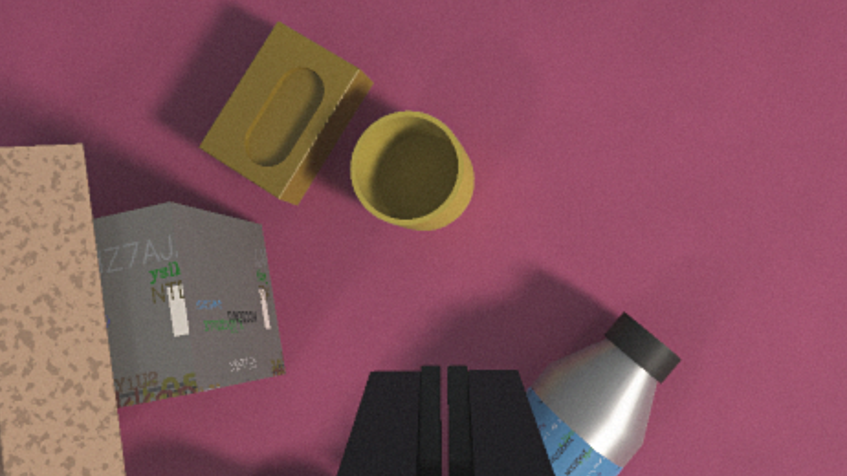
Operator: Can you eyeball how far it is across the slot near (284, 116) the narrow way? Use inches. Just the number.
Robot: 0.9
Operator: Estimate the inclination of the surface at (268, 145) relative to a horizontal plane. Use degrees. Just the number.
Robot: 0
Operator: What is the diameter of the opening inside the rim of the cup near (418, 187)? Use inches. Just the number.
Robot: 1.7
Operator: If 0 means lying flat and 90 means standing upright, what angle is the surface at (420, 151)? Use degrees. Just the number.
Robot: 0
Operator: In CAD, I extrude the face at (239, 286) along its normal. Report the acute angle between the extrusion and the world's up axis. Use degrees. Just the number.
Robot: 90
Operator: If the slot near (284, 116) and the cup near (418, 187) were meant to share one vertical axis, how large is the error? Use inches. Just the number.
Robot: 2.6
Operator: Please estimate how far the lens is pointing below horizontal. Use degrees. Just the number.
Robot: 79
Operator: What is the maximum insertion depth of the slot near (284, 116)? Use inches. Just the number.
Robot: 0.2
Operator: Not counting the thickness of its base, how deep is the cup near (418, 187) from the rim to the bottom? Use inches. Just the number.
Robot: 1.6
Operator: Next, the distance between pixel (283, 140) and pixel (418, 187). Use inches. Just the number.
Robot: 2.6
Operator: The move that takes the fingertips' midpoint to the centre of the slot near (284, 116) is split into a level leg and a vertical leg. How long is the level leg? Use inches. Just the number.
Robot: 6.1
